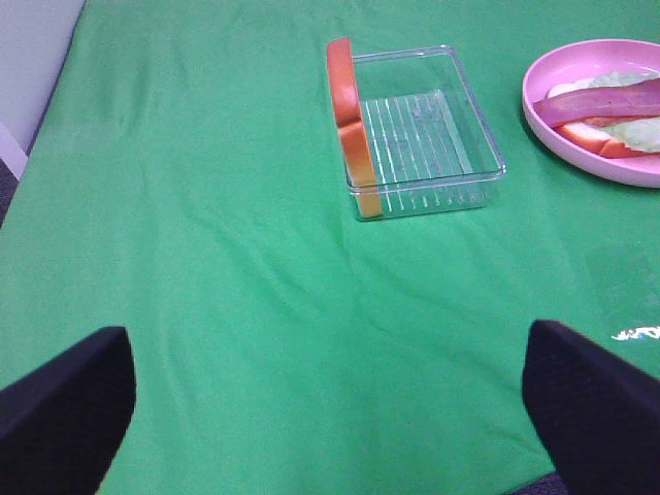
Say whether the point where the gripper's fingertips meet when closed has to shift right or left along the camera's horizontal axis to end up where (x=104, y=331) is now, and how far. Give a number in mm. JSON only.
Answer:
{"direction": "left", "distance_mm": 49}

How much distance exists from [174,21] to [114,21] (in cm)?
8.6

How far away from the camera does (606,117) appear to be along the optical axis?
0.477 meters

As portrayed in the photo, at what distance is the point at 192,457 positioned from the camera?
34.2 cm

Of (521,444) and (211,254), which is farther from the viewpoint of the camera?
(211,254)

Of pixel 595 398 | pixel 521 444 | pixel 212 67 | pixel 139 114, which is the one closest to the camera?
pixel 595 398

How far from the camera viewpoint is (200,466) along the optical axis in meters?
0.338

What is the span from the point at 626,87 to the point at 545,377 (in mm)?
482

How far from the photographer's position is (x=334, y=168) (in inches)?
19.87

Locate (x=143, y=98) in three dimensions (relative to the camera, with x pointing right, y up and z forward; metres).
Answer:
(-0.215, 0.148, 0.597)

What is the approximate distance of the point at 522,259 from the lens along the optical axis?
0.423 metres

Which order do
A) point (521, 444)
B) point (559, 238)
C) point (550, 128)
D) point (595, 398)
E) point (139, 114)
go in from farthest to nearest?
point (139, 114)
point (550, 128)
point (559, 238)
point (521, 444)
point (595, 398)

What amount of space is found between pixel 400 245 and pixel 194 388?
201 mm

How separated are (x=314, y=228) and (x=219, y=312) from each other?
0.112m

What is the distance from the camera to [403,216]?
458 millimetres

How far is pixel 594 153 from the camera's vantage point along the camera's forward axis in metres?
0.476

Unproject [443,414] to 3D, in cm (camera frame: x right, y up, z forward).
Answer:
(7.9, -12.9, 34.9)

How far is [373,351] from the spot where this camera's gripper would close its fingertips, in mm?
269

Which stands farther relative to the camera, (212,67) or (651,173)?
(212,67)

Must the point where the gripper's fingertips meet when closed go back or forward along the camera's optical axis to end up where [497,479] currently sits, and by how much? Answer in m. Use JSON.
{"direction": "forward", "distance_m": 0.202}

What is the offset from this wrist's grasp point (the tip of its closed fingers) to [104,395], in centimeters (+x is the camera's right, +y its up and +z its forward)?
(-4.6, -0.3, -1.5)

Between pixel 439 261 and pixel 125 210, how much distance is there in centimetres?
29.6

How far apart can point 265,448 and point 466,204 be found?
0.262m

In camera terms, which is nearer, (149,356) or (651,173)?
(149,356)

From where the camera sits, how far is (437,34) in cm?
64.3

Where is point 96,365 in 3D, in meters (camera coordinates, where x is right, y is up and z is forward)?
(-0.046, -0.028, 0.102)

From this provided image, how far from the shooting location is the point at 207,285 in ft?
1.401
